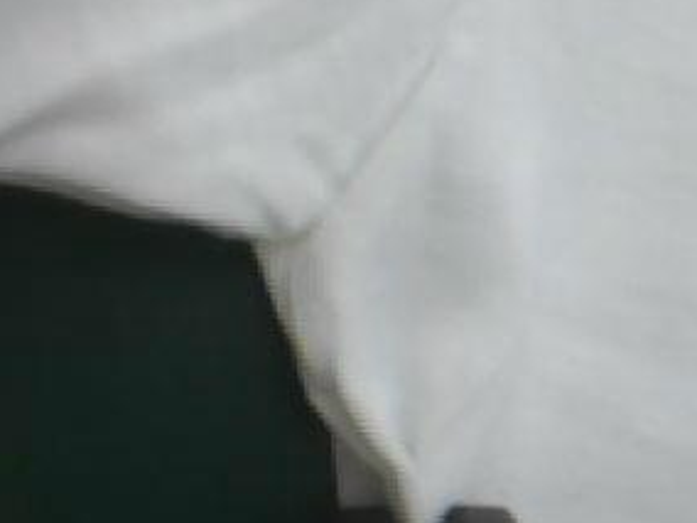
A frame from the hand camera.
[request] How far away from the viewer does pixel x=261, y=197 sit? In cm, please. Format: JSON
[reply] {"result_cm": 12.2}
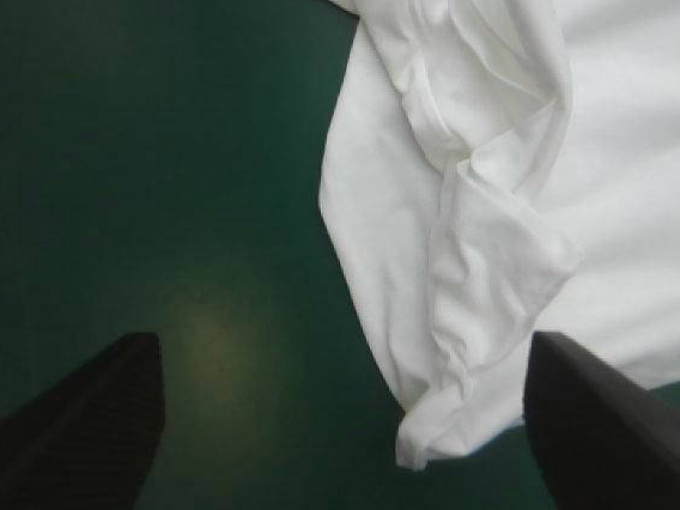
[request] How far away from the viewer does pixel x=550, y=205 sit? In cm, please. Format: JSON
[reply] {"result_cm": 27.2}
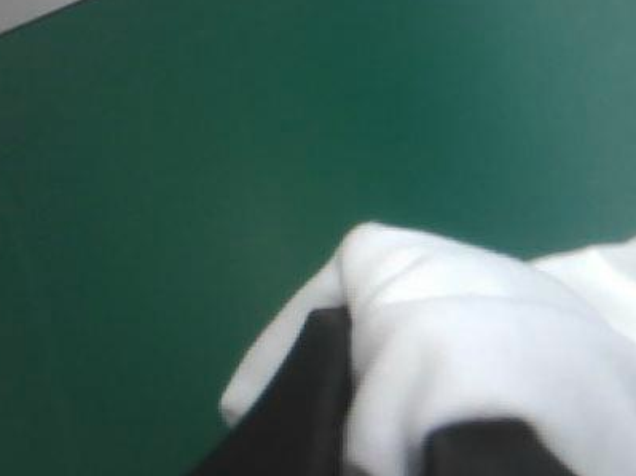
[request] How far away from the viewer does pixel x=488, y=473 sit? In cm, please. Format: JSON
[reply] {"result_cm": 7.6}
